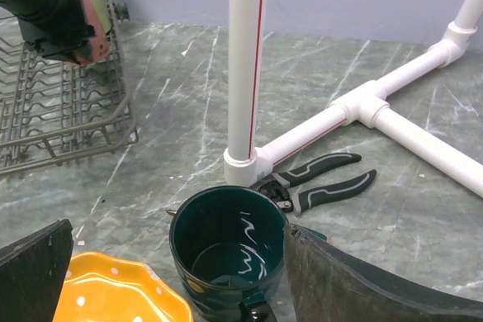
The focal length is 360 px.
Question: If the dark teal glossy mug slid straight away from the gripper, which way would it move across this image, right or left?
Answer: right

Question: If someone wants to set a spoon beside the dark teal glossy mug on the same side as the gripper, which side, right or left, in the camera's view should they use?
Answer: left

